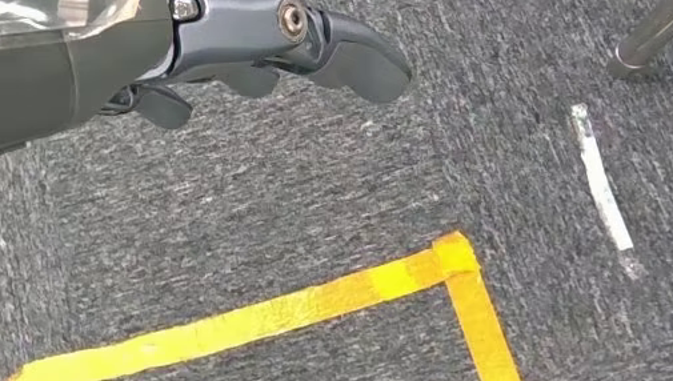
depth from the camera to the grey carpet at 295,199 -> 48.9 centimetres
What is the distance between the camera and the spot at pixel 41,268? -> 46.0 centimetres
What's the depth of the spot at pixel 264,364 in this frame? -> 45.0 centimetres
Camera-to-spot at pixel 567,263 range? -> 47.6 centimetres
